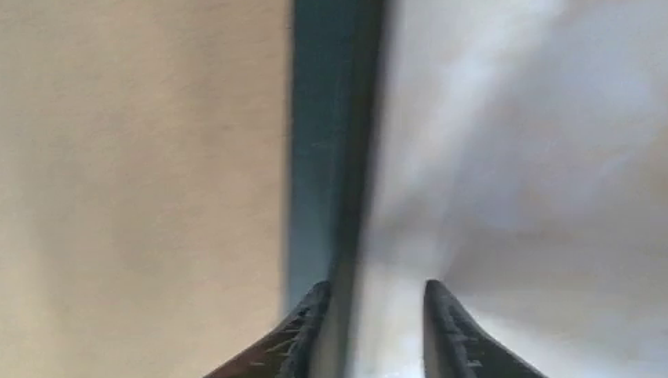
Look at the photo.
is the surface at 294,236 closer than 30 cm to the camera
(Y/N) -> Y
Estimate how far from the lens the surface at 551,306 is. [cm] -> 13.3 cm
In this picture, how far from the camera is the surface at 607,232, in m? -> 0.118 m
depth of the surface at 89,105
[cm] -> 18.3 cm
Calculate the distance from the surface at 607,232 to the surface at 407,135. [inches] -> 1.9 in
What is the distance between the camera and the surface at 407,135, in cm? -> 13.2 cm
